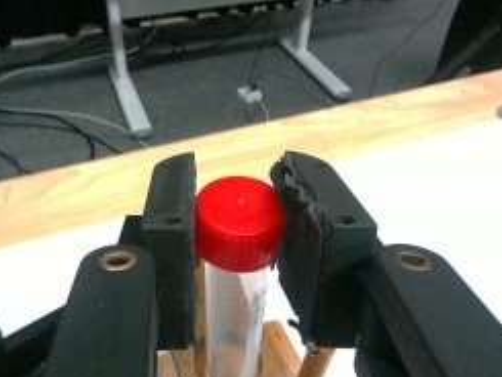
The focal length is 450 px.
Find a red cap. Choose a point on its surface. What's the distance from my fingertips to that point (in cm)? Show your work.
Where the fingertips would meet: pixel (234, 206), depth ~ 11.4 cm
Red cap: pixel (240, 222), depth ~ 8.5 cm
Forward = object depth - fingertip depth = 8.5 - 11.4 = -2.9 cm
Right of the fingertips ~ -0.1 cm
Down from the fingertips ~ 0.1 cm
Distance = sqrt(forward**2 + right**2 + down**2) = sqrt((-2.9)**2 + (-0.1)**2 + 0.1**2) = 2.9 cm
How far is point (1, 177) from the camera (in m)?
1.309
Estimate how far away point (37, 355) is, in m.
0.067
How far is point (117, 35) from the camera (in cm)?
155.7
